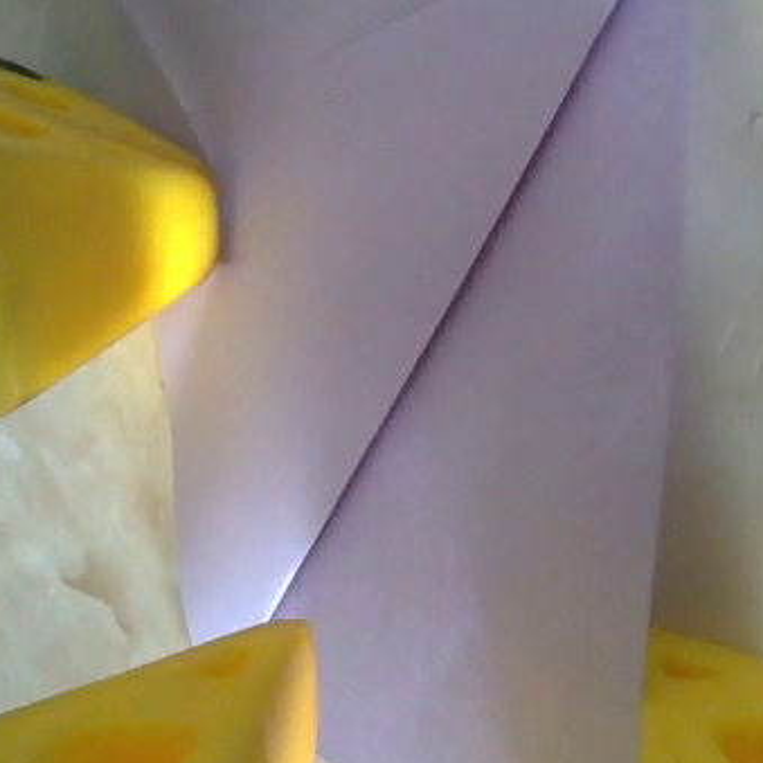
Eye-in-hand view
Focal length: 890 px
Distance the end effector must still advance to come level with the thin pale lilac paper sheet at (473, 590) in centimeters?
1.5 centimeters
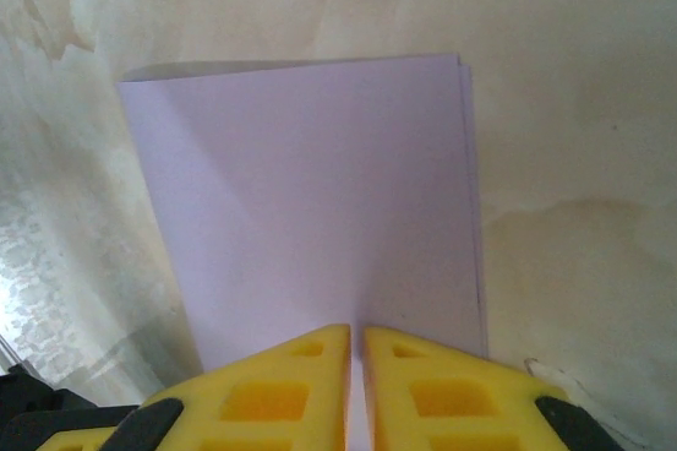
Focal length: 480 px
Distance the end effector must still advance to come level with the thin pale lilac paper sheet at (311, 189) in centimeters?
0.8 centimeters
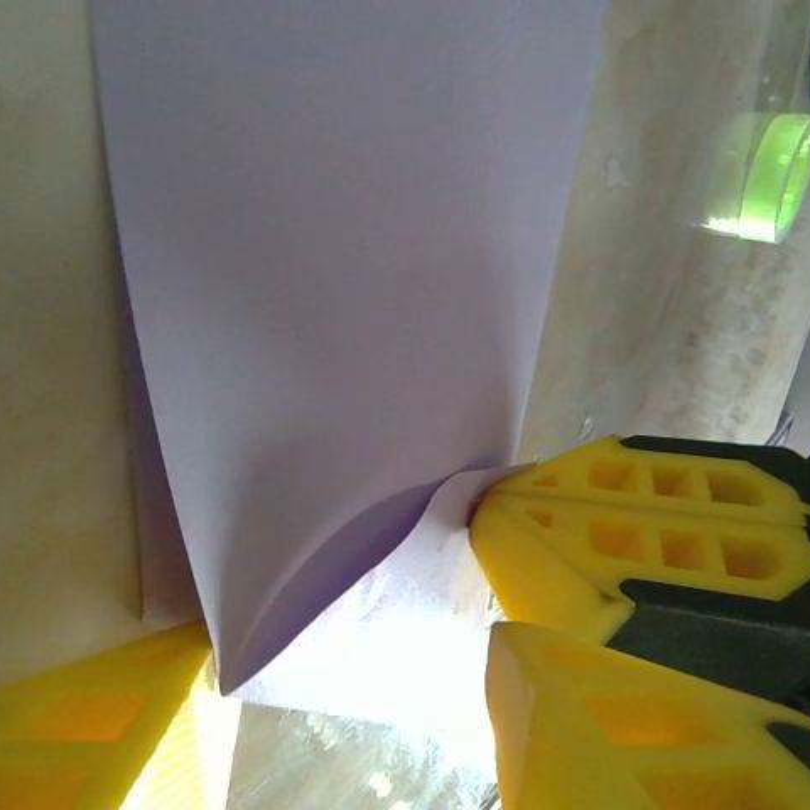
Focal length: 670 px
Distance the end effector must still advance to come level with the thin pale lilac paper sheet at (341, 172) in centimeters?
2.4 centimeters
